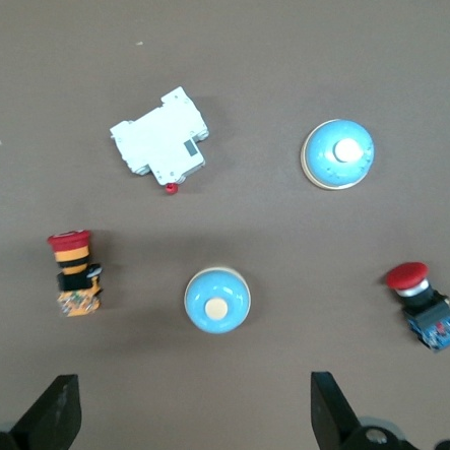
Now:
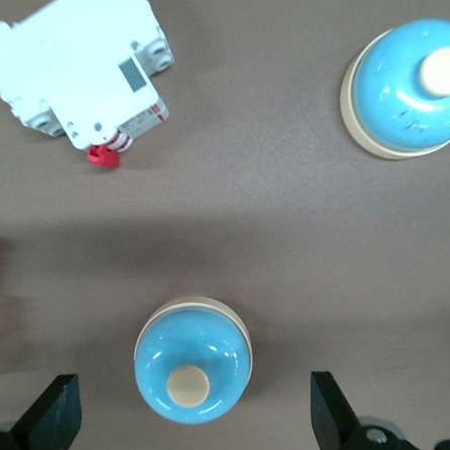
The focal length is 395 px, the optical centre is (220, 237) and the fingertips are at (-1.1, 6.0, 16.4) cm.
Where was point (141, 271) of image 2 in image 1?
[188, 251]
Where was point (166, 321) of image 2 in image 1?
[203, 277]
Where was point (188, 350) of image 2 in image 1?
[216, 292]
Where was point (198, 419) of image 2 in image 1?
[220, 329]
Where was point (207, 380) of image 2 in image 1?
[226, 306]
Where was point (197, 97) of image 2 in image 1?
[222, 154]
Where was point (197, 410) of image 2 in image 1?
[220, 323]
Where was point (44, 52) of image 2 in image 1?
[146, 135]
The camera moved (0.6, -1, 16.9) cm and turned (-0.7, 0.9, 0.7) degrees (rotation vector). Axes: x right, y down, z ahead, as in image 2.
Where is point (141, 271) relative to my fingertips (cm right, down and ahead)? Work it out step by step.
Same point in image 1: (188, 251)
Lens distortion: small
Without the rotation = (188, 251) rotated by (0.7, -0.9, -0.7) degrees = (182, 247)
Parallax in x = 182 − 141 = 41 px
Pixels from centre = 182 − 220 = -38 px
Depth = (focal length × move right − pixels from centre × move ahead) / parallax = (395 × 0.6 − (-38) × 16.9) / 41 = (237 − (-642.2)) / 41 = 879.2 / 41 = 21.4 cm
Right of the camera = (x − centre x) × depth / focal length = (141 − 220) × 21.4 / 395 = -4.3 cm
Down from the camera = (y − centre y) × depth / focal length = (271 − 237) × 21.4 / 395 = 1.8 cm
Offset = (right, down, depth) − fingertips = (-4.3, 1.8, 21.4) − (-1.1, 6.0, 16.4) = (-3.2, -4.2, 5.0) cm
Is that point where the fingertips would close? no
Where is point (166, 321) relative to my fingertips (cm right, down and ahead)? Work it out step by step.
Same point in image 1: (203, 277)
Lens distortion: small
Without the rotation = (203, 277) rotated by (0.7, -0.9, -0.7) degrees = (197, 272)
Parallax in y = 272 − 321 = -49 px
Pixels from centre = 272 − 237 = 35 px
Depth = (focal length × move down − pixels from centre × move ahead) / parallax = (395 × (-1) − 35 × 16.9) / (-49) = (-395 − 591.5) / (-49) = -986.5 / (-49) = 20.1 cm
Right of the camera = (x − centre x) × depth / focal length = (166 − 220) × 20.1 / 395 = -2.7 cm
Down from the camera = (y − centre y) × depth / focal length = (321 − 237) × 20.1 / 395 = 4.3 cm
Offset = (right, down, depth) − fingertips = (-2.7, 4.3, 20.1) − (-1.1, 6.0, 16.4) = (-1.6, -1.7, 3.7) cm
Is that point where the fingertips would close? no
